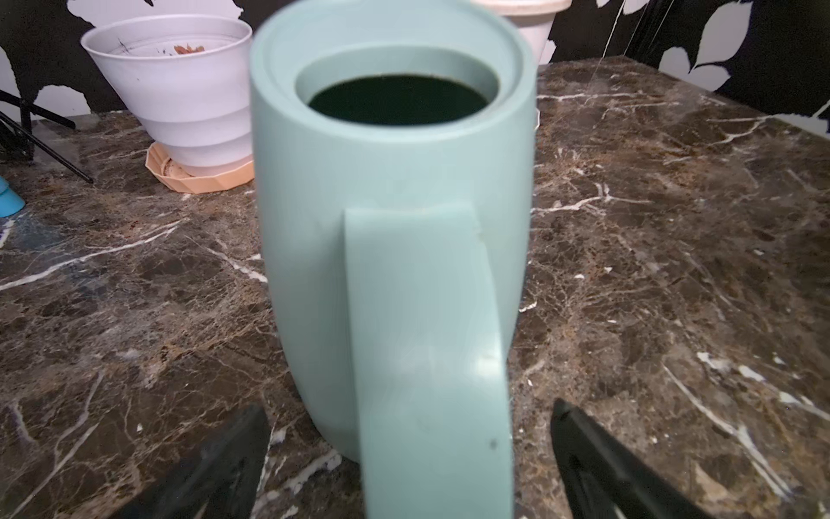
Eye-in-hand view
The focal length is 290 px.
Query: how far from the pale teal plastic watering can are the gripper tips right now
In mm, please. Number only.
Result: 66
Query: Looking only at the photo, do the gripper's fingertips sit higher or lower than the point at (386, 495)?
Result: higher
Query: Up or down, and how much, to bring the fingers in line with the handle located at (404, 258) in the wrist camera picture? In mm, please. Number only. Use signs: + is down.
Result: -61
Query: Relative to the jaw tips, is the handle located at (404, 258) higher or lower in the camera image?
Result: higher
